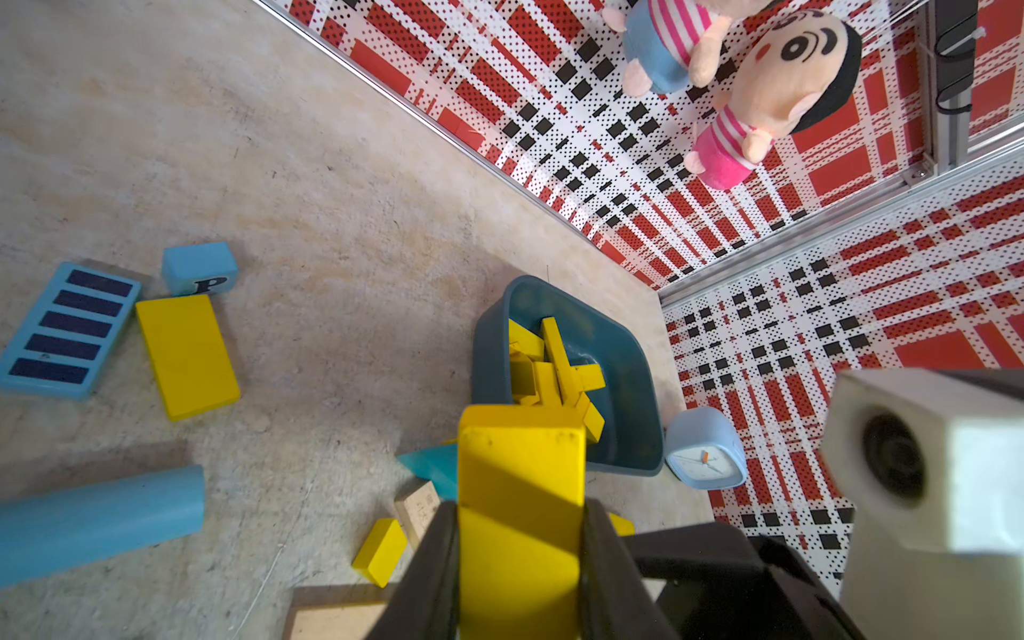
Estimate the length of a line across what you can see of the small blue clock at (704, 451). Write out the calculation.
Actual size ≈ 11.4 cm
Edges: (696, 408), (711, 489)
Size in pixels = √((711 - 696)² + (489 - 408)²) = 82 px
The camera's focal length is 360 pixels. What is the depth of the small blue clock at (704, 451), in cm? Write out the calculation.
Depth = focal length · actual size / size in pixels = 360 · 11.4 / 82 = 50.0 cm
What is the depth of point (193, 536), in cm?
18.1
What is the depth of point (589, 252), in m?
0.621
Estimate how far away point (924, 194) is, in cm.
56.8
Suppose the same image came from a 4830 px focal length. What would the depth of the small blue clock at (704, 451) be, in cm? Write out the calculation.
Depth = focal length · actual size / size in pixels = 4830 · 11.4 / 82 = 671.5 cm
